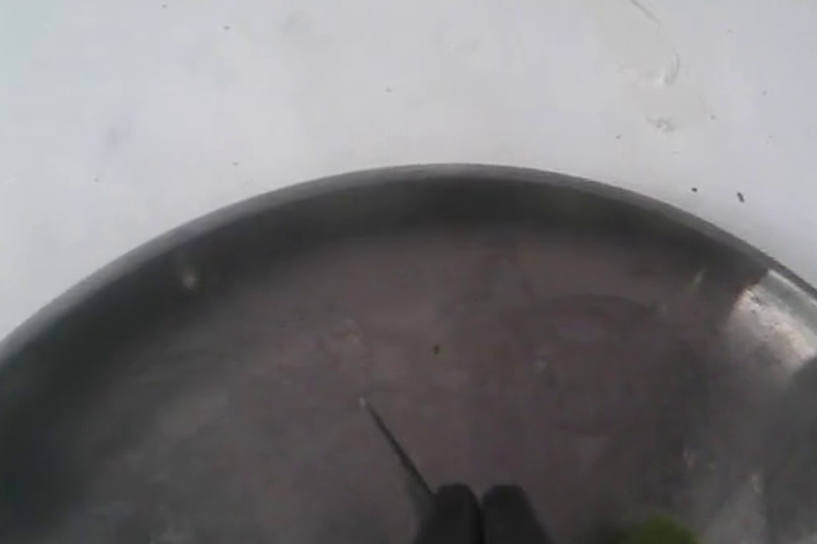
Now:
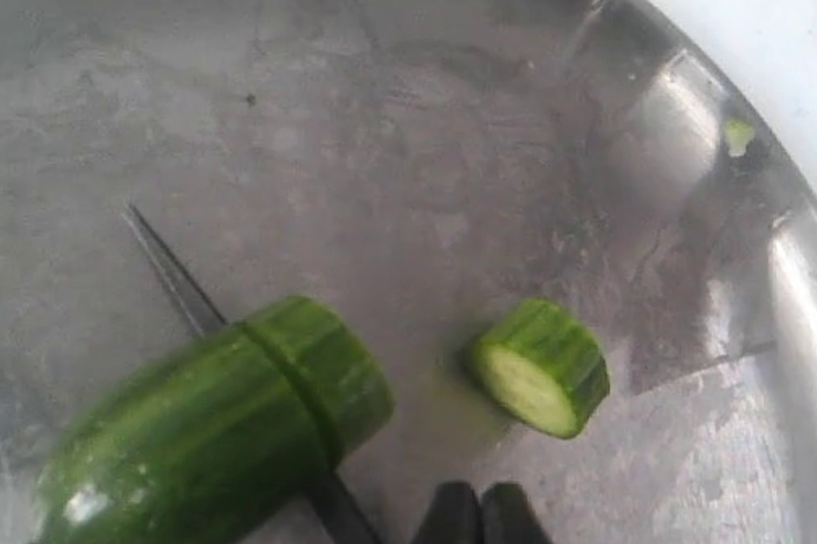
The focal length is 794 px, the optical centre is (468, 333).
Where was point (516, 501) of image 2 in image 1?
on the gripper
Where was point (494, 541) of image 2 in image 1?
on the gripper
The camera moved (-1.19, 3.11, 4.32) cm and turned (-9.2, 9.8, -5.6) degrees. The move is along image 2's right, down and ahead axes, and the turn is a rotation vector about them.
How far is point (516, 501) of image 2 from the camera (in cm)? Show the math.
Match in image 1: it moves with the camera, so can't triangulate
Depth ≈ 10.9 cm
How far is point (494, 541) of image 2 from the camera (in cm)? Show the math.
Match in image 1: it moves with the camera, so can't triangulate
Depth ≈ 9.7 cm
